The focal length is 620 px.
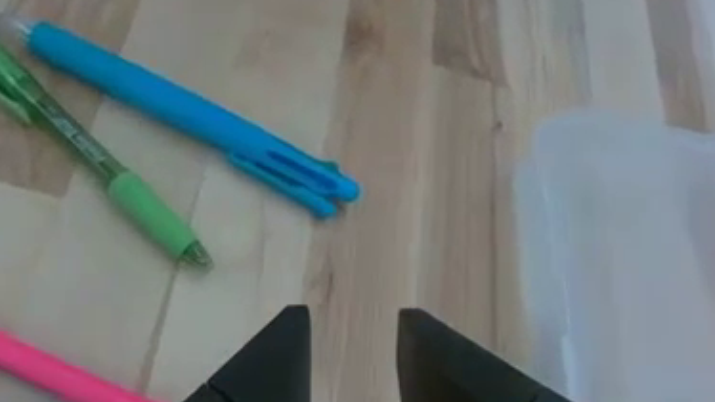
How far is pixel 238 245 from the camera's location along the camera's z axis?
0.218 m

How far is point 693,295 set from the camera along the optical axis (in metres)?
0.283

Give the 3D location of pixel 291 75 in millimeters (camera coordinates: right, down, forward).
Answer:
(-28, -52, 262)

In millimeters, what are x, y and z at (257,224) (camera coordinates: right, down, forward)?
(-37, 9, 224)

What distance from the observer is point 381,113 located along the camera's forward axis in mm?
270

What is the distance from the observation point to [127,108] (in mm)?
227

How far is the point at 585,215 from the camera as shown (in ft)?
0.932

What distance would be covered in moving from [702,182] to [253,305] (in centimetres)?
23.7

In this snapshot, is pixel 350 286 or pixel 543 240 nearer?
pixel 350 286

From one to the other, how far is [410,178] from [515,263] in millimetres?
54

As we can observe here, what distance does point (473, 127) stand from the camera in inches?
11.23

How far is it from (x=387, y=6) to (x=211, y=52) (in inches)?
3.73

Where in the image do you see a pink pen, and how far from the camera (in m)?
[46,368], 0.169 m

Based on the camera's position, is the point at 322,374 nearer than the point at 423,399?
No

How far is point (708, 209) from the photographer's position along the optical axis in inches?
12.33

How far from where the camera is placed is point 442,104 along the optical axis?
11.24 inches

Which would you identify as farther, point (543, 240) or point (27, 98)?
point (543, 240)

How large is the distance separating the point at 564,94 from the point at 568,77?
13 mm
